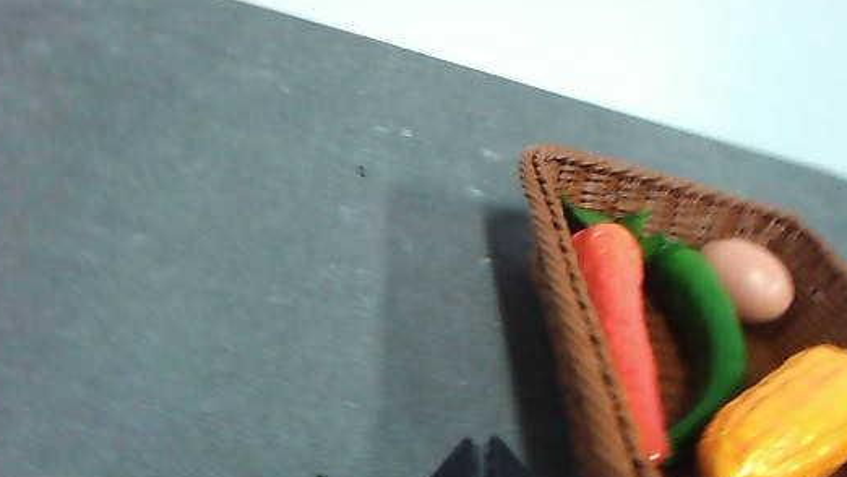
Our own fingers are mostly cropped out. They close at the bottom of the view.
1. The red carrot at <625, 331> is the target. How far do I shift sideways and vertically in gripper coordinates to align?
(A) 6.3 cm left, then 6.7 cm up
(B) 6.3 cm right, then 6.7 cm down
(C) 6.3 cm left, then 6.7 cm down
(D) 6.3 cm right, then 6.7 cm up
B
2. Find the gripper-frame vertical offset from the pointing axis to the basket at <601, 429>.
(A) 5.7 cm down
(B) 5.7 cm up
A
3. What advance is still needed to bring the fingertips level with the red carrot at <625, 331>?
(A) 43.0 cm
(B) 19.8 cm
B
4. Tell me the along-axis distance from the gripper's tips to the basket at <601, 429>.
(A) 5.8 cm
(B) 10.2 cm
B
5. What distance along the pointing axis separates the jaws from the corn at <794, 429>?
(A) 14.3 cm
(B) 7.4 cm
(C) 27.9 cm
A
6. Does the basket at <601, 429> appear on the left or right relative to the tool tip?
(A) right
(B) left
A
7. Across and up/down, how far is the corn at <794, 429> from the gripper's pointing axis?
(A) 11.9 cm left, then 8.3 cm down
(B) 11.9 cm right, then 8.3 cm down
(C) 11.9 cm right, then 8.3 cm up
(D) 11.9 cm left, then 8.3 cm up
B
